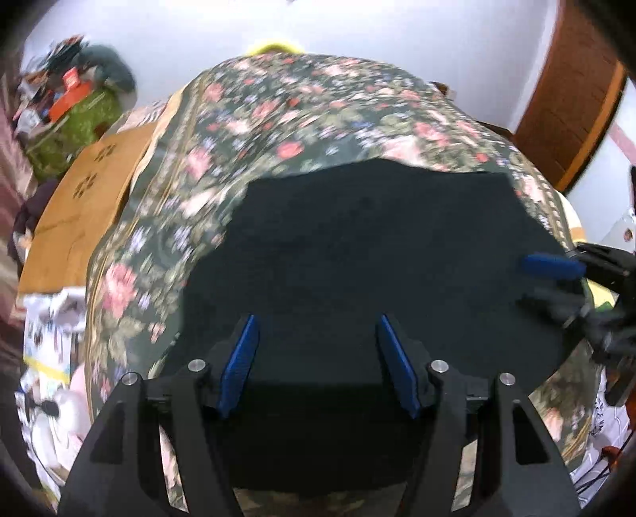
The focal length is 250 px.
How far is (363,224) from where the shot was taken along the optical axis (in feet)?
0.561

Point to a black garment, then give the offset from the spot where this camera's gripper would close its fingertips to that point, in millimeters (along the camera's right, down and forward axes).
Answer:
[378, 255], offset (39, -36, 25)

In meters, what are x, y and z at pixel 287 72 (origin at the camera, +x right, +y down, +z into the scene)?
(-0.082, -0.494, 0.517)

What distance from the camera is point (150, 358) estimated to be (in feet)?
0.548

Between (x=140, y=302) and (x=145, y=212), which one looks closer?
(x=140, y=302)

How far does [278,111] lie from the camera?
391mm

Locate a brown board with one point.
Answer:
[80, 207]

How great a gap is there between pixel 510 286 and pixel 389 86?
2.061 ft

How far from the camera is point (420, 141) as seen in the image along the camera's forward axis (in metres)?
0.249

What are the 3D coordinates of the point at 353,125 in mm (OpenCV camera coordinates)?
(43, -160, 266)

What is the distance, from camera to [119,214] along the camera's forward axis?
0.329 meters

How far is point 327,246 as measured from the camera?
16.1cm

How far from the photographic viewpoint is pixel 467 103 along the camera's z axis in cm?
140.3

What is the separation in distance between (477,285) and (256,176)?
226mm

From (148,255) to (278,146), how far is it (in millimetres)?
193

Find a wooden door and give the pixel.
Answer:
[572, 100]

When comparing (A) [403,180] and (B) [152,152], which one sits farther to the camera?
(B) [152,152]

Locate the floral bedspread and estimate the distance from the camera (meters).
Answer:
(310, 115), 0.294 meters

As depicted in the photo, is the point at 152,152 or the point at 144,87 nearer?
the point at 152,152

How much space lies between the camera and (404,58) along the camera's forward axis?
1.093 metres

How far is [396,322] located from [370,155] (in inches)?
7.60
